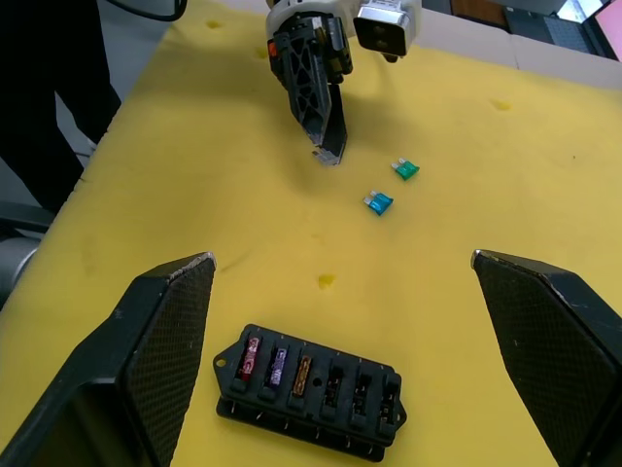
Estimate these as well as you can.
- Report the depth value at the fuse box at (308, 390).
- The depth is 189 millimetres.
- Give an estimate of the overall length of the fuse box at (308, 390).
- Looks like 109 millimetres.
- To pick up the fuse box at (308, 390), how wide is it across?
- 47 millimetres or so.
